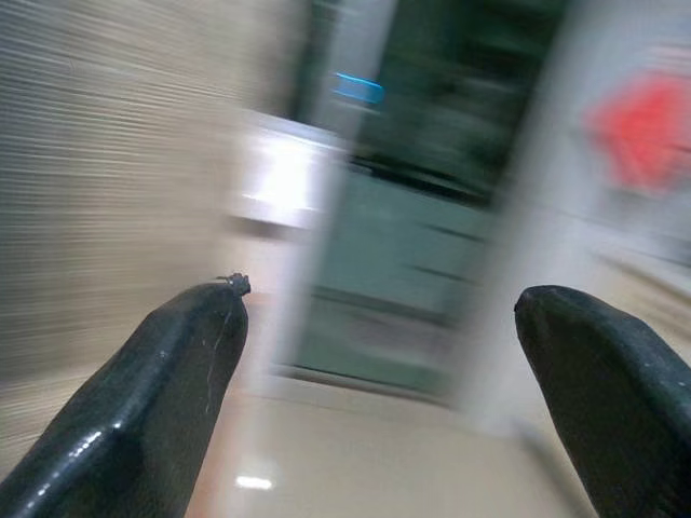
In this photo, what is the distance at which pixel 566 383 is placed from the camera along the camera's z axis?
0.268 feet

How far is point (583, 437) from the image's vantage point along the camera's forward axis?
0.081m

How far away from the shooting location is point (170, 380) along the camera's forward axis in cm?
6.2

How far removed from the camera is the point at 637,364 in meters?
0.064

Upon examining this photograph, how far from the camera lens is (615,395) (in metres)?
0.068

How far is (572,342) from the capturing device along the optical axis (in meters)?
0.078

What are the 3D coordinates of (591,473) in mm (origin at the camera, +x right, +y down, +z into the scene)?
(45, 40, 81)

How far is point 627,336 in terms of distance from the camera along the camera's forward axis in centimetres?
6.8

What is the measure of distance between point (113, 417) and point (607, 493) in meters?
0.081

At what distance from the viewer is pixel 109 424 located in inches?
2.14

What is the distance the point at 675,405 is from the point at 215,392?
72mm

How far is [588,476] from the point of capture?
0.082 metres

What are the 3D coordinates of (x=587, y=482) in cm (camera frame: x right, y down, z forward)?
(4.5, 4.3, 8.3)

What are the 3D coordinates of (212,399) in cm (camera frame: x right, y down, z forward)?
(-2.5, 2.5, 7.7)
